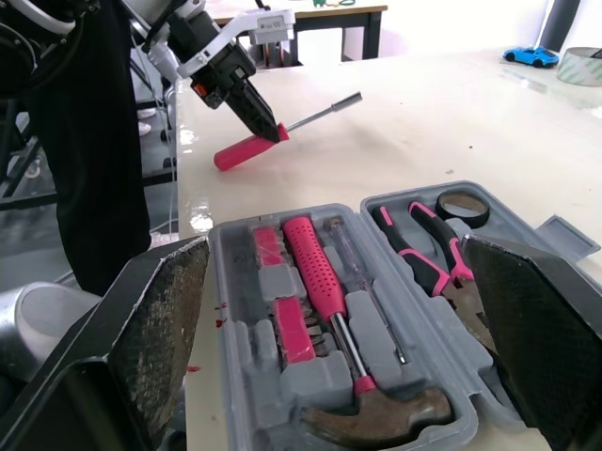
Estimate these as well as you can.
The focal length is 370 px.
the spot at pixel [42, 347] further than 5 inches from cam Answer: yes
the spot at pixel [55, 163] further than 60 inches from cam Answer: no
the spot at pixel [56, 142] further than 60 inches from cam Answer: no
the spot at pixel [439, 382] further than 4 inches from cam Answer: yes
